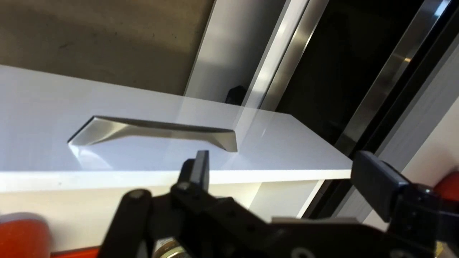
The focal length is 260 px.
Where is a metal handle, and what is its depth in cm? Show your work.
Pixel: (154, 130)
Endpoints: (78, 130), (235, 137)
Size in the image = sqrt((235 - 78)^2 + (137 - 130)^2) = 157 px
Physical size ≈ 15.8 cm
Depth = focal length * physical size / size in the image = 260 * 15.8 / 157 = 26.2 cm
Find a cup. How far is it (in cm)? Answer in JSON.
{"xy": [21, 238], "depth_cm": 32.8}
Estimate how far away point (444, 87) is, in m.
0.337
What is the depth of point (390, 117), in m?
0.448
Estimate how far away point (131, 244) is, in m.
0.083
